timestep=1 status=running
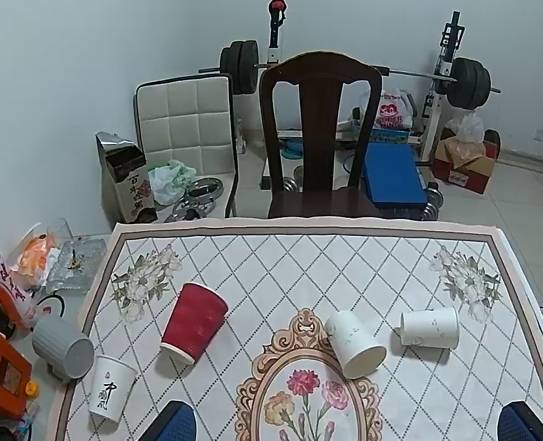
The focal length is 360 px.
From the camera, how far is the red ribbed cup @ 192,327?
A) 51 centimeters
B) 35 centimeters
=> A) 51 centimeters
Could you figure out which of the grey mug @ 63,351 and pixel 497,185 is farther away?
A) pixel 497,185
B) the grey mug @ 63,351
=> A) pixel 497,185
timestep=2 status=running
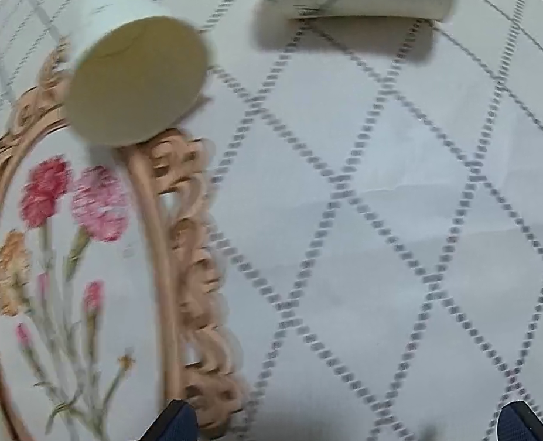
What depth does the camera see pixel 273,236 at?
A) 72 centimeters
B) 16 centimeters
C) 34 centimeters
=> B) 16 centimeters
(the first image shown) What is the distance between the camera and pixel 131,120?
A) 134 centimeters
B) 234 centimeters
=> A) 134 centimeters
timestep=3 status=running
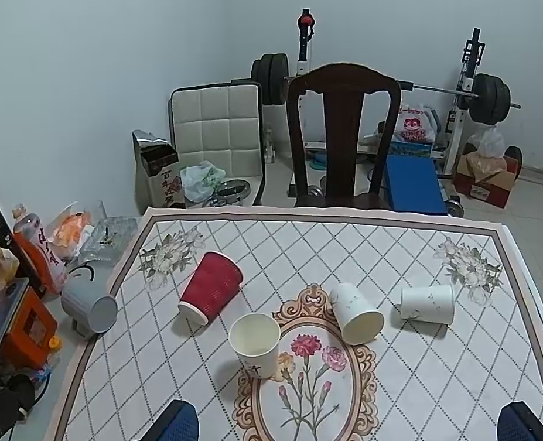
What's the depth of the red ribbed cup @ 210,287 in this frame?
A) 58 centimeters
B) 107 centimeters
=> A) 58 centimeters
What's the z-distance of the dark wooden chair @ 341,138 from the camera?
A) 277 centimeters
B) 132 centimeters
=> B) 132 centimeters
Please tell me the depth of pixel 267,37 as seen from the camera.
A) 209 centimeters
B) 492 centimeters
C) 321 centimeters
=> A) 209 centimeters
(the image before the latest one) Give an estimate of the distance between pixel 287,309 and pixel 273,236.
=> 3 centimeters.
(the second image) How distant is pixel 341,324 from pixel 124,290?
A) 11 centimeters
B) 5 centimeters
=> A) 11 centimeters
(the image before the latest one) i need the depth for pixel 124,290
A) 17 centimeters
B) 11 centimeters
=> A) 17 centimeters
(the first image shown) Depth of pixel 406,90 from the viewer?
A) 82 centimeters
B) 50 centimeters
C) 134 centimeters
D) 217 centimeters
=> D) 217 centimeters
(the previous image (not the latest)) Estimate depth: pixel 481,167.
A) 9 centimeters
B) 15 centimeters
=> B) 15 centimeters
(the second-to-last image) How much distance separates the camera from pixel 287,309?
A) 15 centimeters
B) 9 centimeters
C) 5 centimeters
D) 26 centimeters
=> A) 15 centimeters
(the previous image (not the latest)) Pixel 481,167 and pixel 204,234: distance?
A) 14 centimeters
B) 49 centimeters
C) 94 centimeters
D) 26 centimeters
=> A) 14 centimeters
